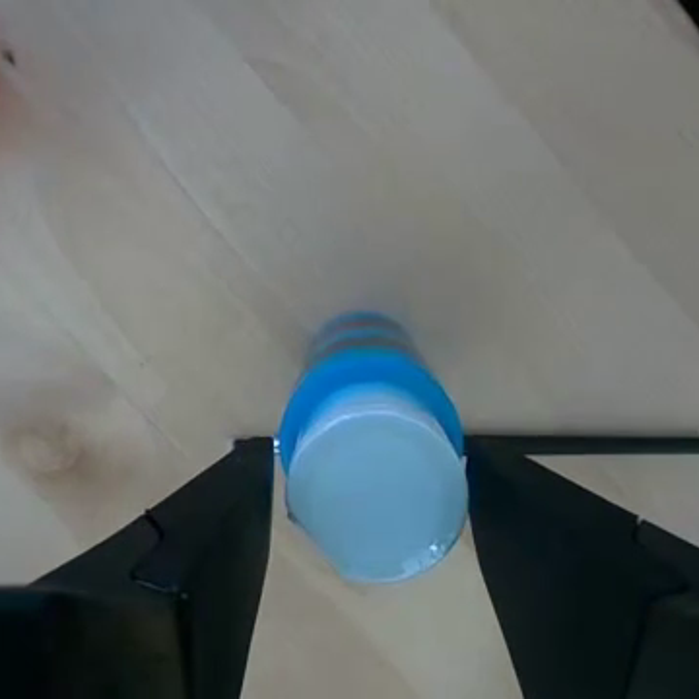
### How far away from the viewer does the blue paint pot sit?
93 millimeters

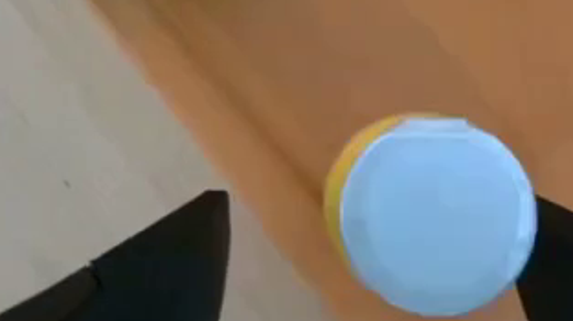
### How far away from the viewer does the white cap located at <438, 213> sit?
79 millimeters

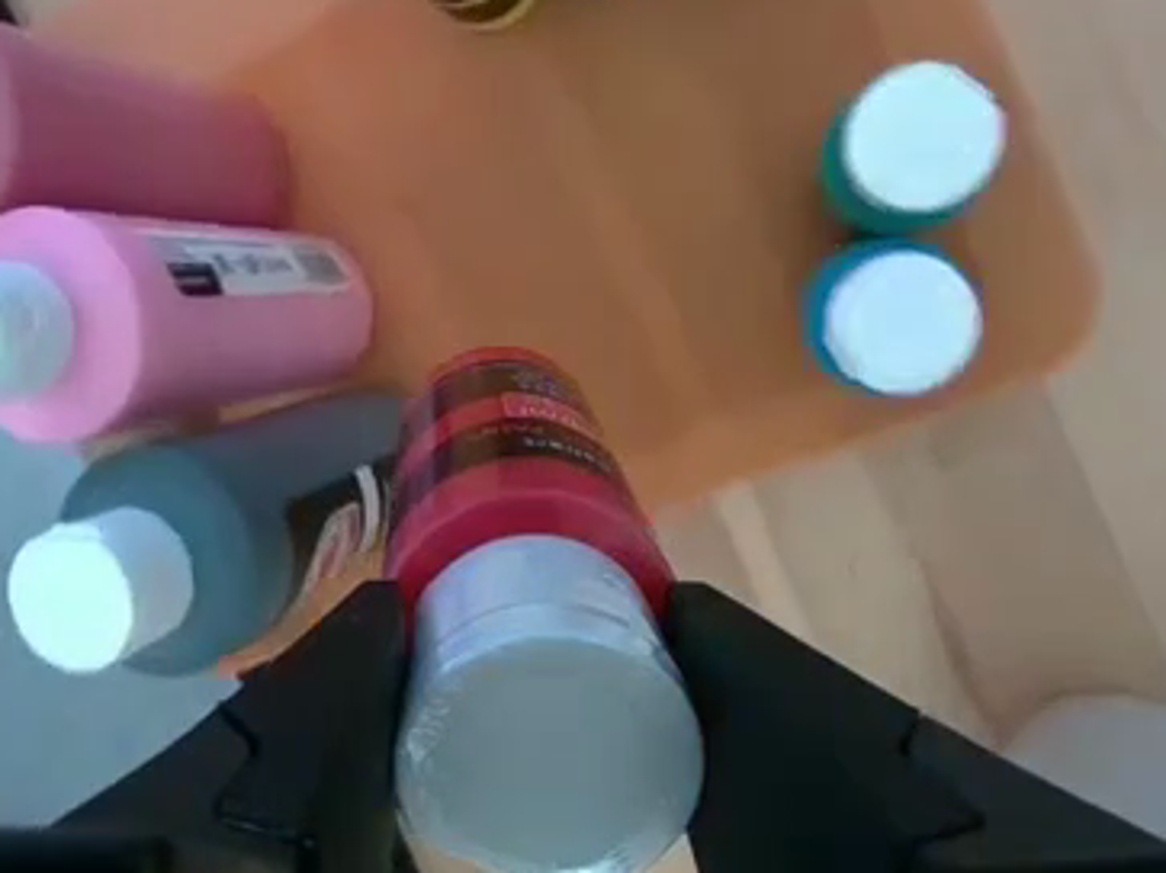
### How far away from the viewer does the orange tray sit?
311 millimeters

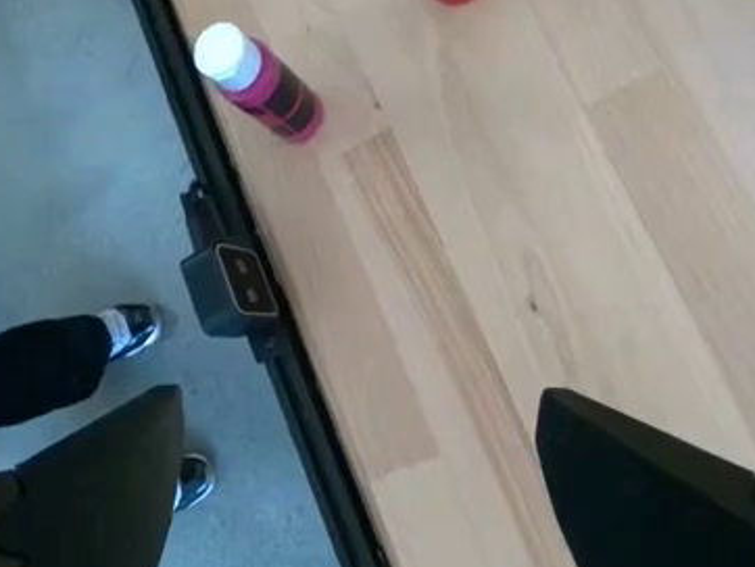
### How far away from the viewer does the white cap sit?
319 millimeters

